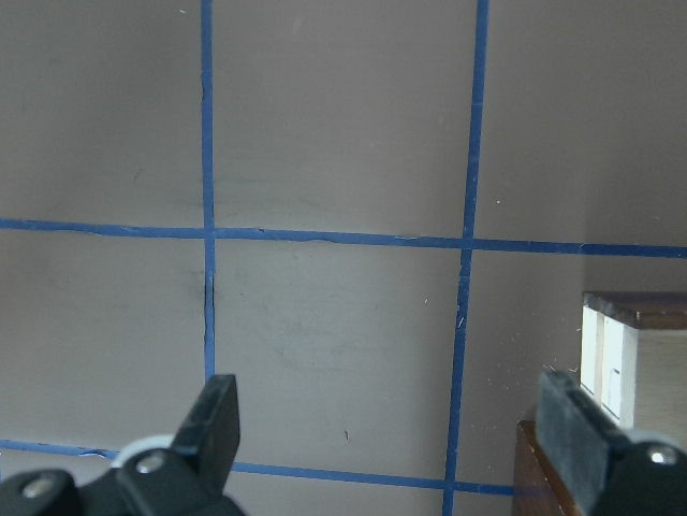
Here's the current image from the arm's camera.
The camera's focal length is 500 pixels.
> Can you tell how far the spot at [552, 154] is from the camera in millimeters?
Somewhere near 432 mm.
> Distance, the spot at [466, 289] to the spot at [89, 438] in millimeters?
My estimate is 410 mm.
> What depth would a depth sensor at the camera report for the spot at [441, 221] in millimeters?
I'd estimate 449 mm.
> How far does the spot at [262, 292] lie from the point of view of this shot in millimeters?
About 475 mm.
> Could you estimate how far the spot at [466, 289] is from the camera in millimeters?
It's roughly 456 mm from the lens.
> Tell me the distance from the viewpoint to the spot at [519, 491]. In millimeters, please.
I'd say 457 mm.
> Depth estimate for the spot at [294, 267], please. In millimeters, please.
It's 468 mm away.
